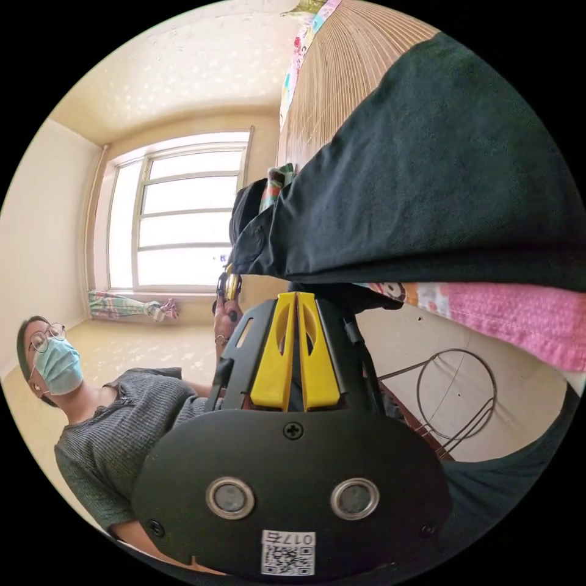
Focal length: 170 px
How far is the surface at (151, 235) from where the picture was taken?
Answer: approx. 1.35 meters
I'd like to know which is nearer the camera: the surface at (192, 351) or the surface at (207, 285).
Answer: the surface at (192, 351)
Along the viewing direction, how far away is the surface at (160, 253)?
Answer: approx. 1.41 meters
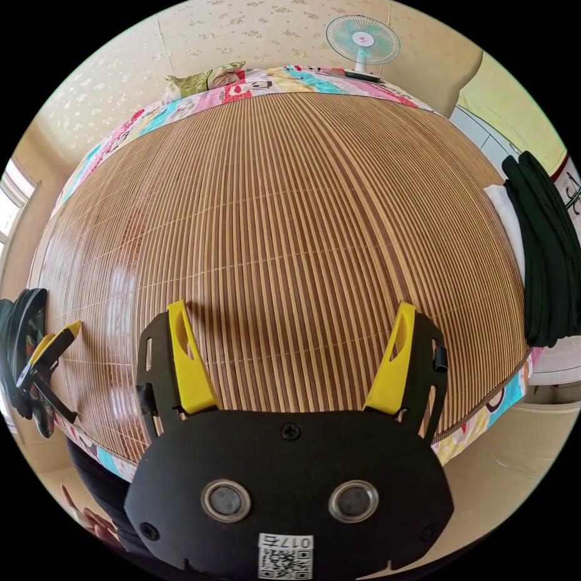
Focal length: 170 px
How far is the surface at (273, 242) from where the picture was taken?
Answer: approx. 0.14 meters
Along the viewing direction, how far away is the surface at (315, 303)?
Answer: approx. 0.12 meters
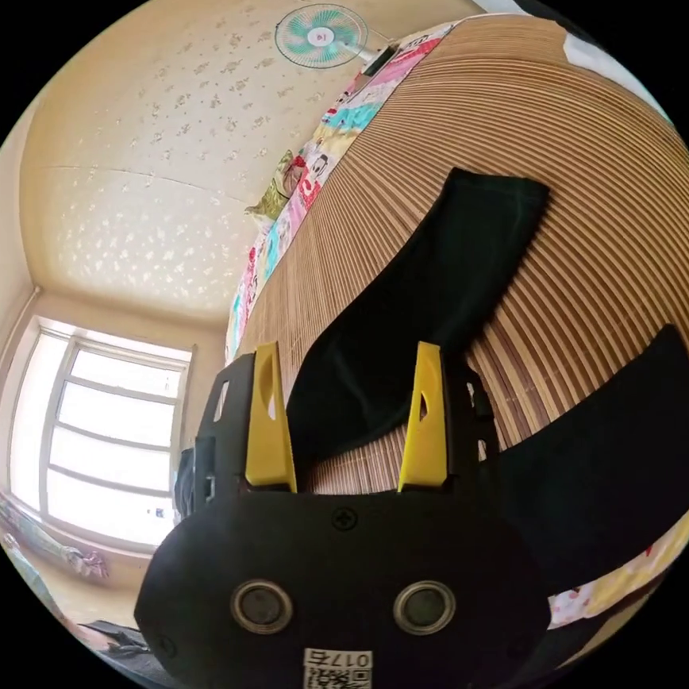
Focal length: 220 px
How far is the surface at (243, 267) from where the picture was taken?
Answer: approx. 1.40 meters
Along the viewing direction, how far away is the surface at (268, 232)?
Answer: approx. 1.00 meters
